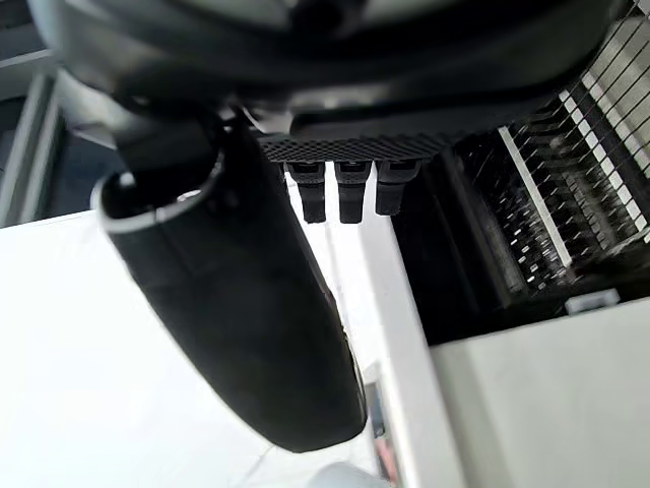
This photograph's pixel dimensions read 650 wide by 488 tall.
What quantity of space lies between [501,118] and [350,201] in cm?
11.7

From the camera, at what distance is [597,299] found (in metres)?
0.355

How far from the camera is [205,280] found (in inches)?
2.14

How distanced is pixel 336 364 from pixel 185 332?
35mm

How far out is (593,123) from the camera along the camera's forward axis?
1.442 feet

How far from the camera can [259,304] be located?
0.059 metres

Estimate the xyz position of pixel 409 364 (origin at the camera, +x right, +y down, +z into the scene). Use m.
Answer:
(0.077, 0.111, 0.298)

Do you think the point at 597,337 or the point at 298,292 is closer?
the point at 298,292

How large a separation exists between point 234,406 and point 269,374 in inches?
0.59

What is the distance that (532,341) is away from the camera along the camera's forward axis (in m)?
0.341

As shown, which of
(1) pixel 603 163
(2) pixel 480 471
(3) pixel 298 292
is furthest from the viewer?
(1) pixel 603 163

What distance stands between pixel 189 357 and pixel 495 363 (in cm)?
35.6

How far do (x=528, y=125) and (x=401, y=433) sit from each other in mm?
459

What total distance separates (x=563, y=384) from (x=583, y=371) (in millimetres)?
28

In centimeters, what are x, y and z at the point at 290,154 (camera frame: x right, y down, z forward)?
(-1.1, -2.6, 8.4)

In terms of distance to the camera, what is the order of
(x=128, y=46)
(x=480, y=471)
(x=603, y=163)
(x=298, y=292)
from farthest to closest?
(x=603, y=163)
(x=480, y=471)
(x=298, y=292)
(x=128, y=46)

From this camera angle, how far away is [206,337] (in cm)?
6.1

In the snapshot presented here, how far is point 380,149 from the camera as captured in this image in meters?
0.078

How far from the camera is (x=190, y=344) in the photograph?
0.062 m

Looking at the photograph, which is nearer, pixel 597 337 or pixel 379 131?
pixel 379 131

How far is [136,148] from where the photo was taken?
0.048 m

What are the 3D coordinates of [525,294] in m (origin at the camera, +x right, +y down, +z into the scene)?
(0.233, 0.053, 0.366)

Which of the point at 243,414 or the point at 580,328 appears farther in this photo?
the point at 580,328
